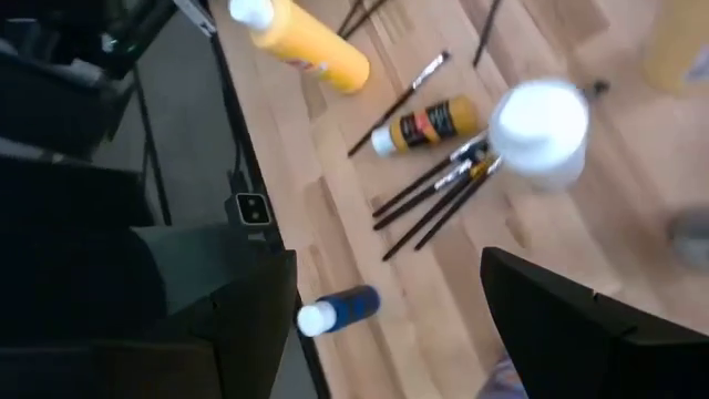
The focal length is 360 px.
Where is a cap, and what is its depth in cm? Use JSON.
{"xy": [316, 315], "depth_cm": 30.9}
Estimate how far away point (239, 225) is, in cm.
43.7
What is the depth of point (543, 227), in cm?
30.9
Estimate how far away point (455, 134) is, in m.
0.34
